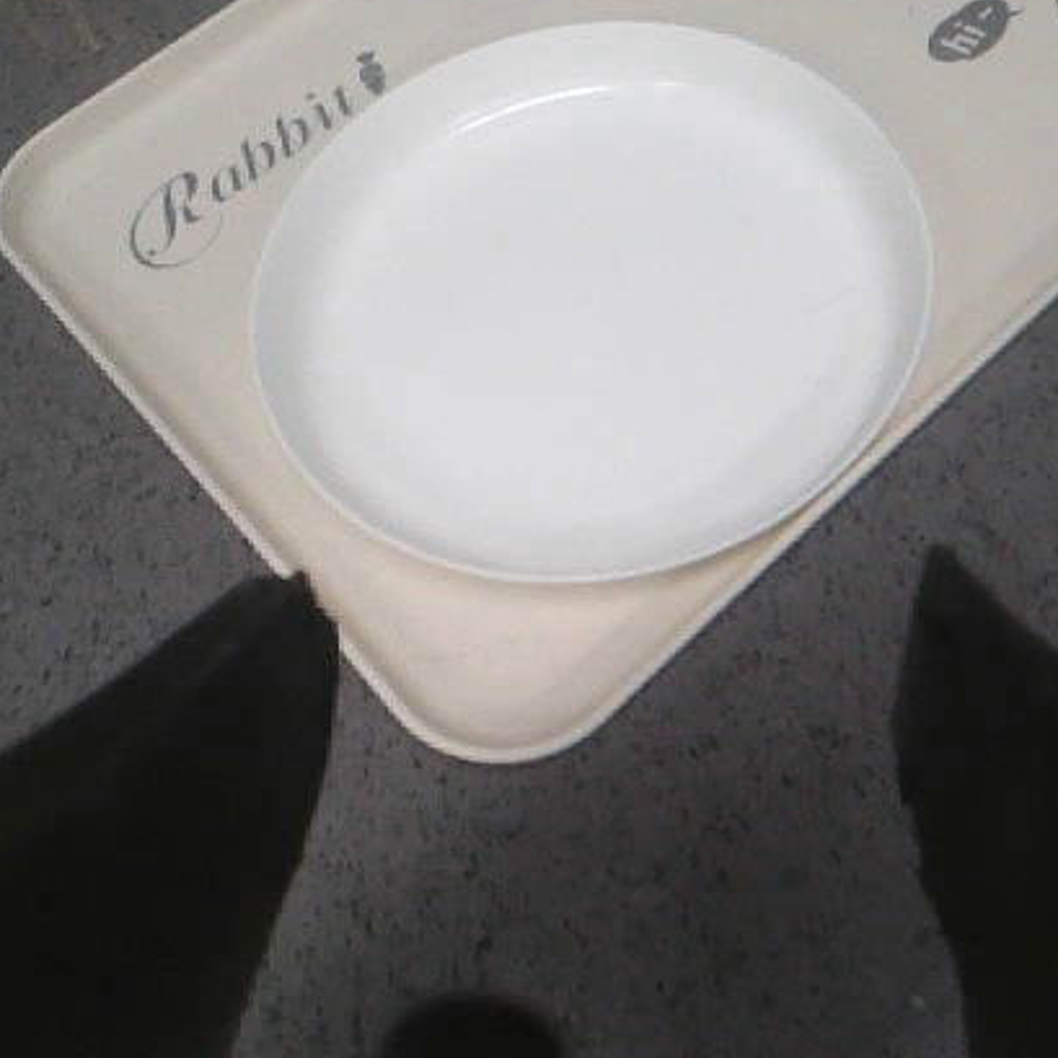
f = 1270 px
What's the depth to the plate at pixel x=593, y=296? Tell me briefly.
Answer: The z-distance from the camera to the plate at pixel x=593, y=296 is 35.6 centimetres.
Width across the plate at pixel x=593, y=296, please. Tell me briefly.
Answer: Measured across, the plate at pixel x=593, y=296 comes to 18.1 centimetres.
